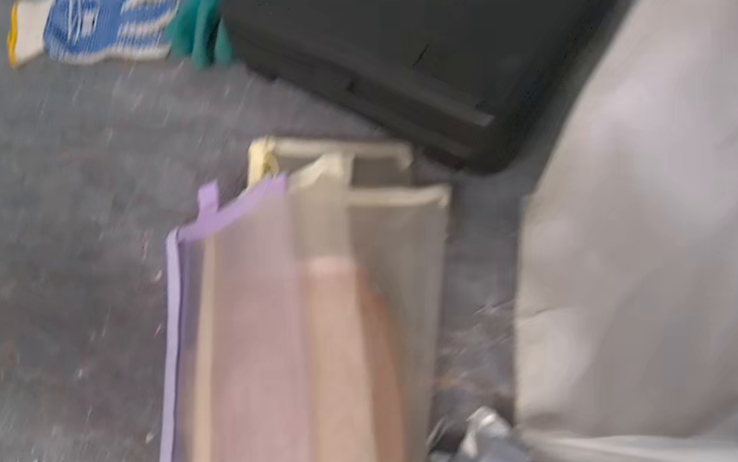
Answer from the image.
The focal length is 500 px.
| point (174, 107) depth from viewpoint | 42.3 centimeters |
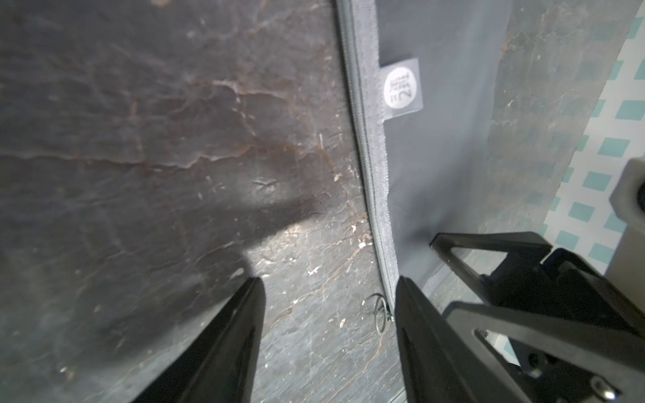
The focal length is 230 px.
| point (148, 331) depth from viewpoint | 8.1 centimeters |
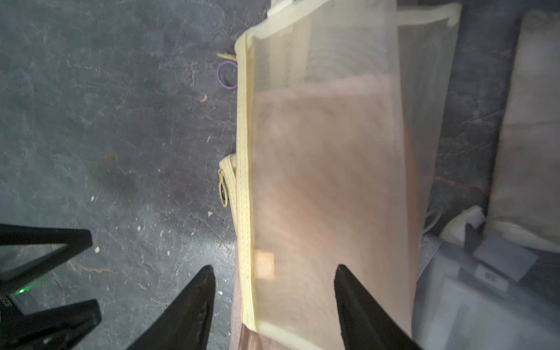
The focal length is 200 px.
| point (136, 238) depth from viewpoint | 23.0 centimeters |
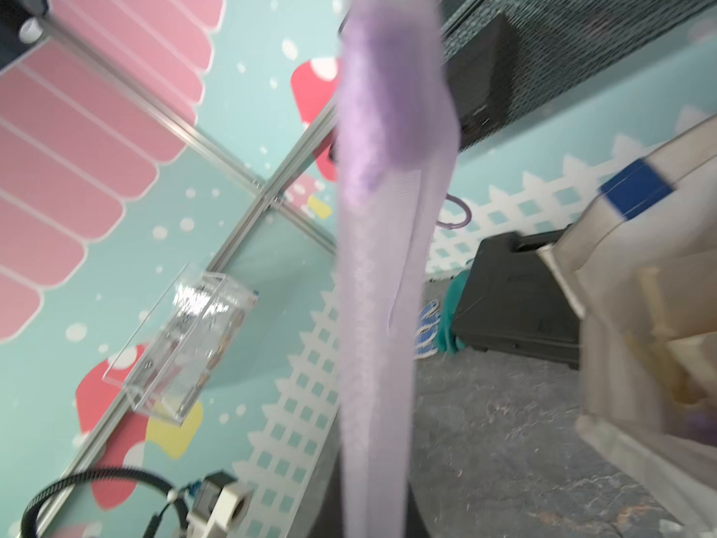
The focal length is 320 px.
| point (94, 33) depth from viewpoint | 68.5 centimeters |
